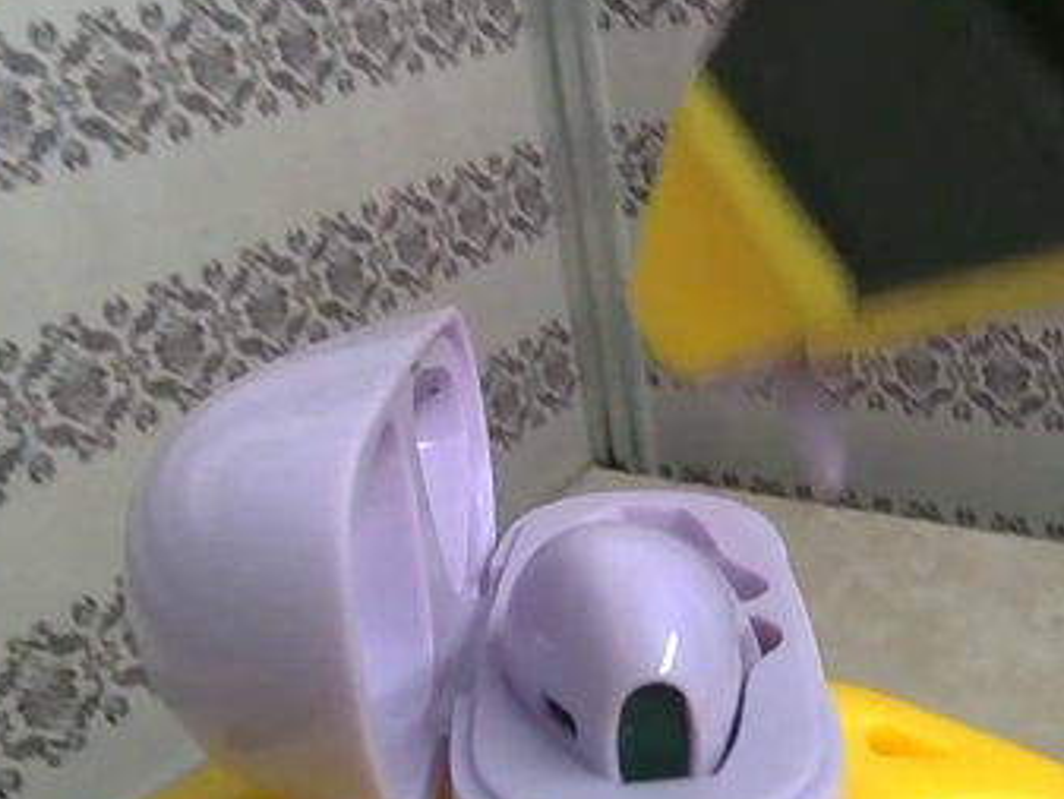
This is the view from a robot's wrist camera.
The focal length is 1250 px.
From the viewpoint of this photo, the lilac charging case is 56 millimetres away.
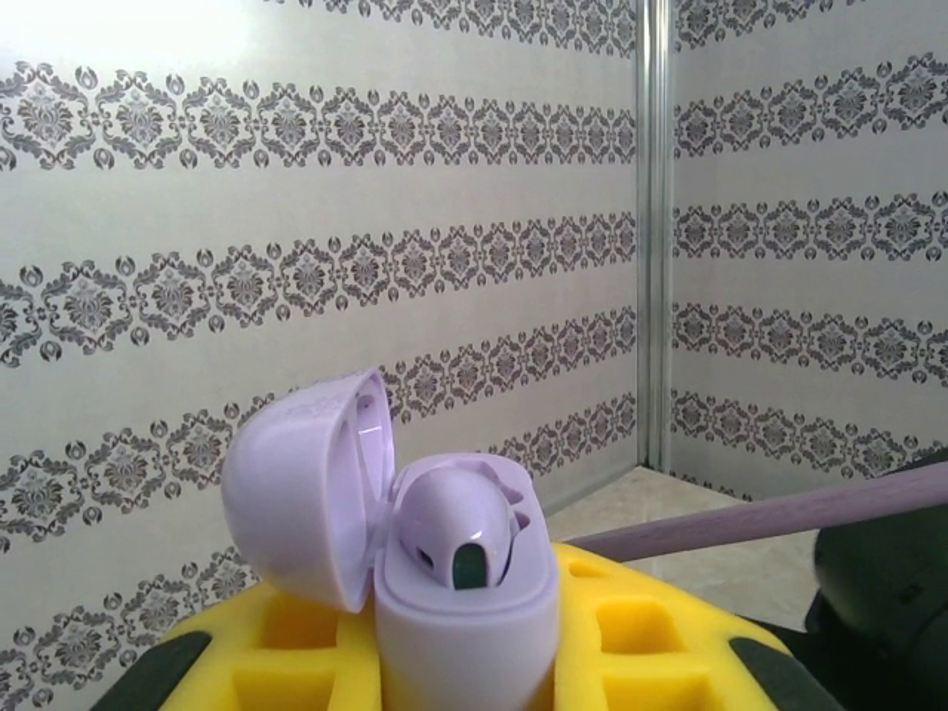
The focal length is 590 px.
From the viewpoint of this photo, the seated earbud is 60 millimetres away.
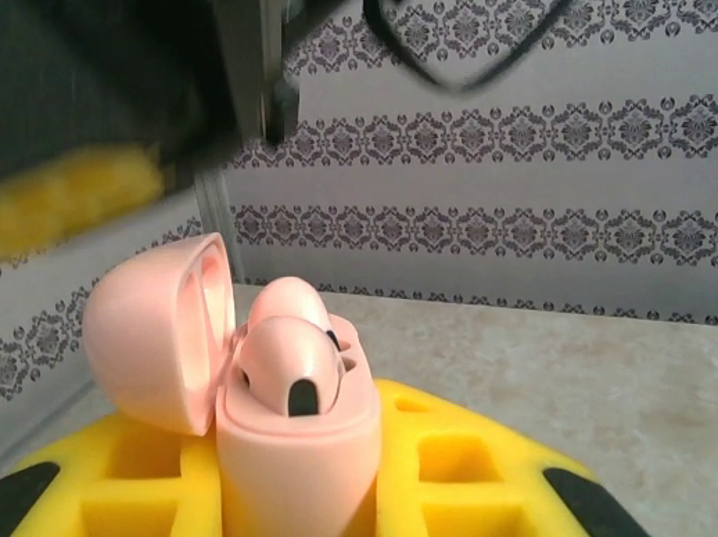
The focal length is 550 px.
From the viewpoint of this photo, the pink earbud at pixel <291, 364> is 64 millimetres away.
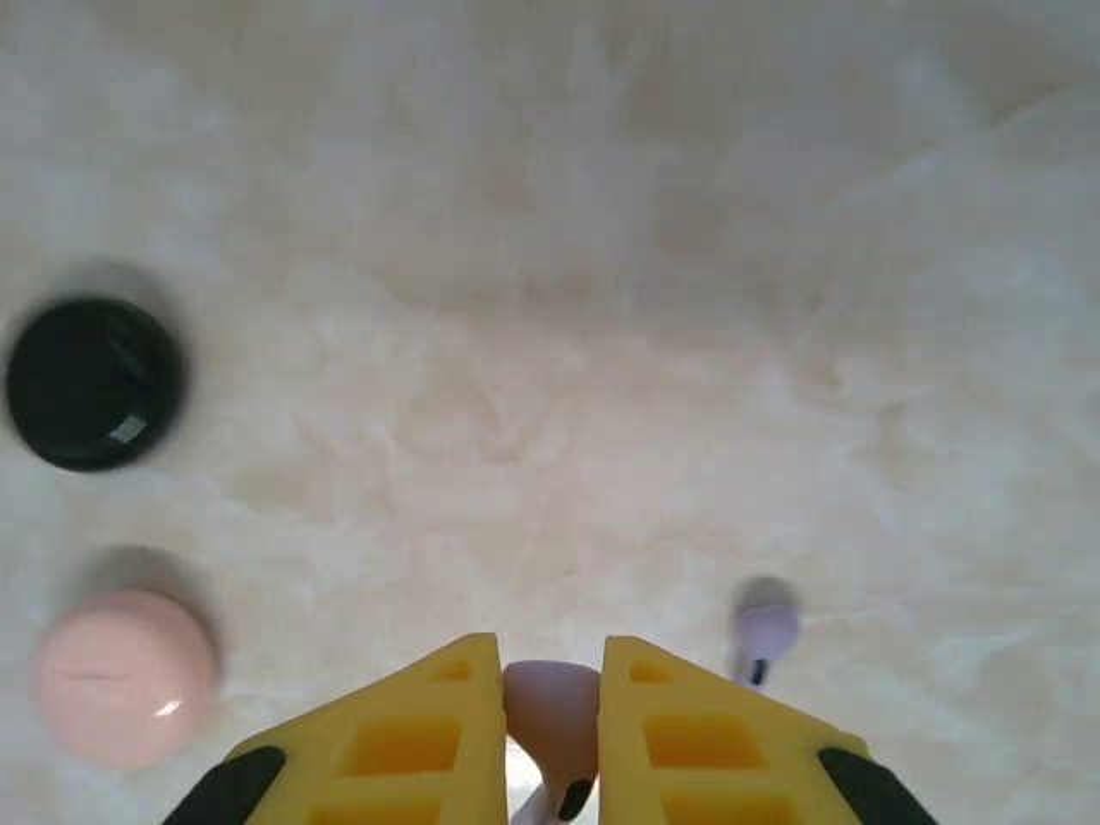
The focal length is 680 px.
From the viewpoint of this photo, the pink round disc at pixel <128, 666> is 181 millimetres away.
